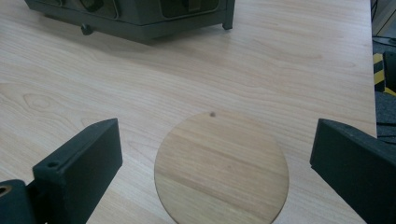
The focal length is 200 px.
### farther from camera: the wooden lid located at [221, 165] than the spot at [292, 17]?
no

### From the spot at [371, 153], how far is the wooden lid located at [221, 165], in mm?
58 mm

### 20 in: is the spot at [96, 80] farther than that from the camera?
no

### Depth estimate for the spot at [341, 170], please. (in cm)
7.7 cm

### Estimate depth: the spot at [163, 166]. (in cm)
10.0 cm

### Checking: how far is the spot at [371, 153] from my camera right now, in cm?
6.5 cm

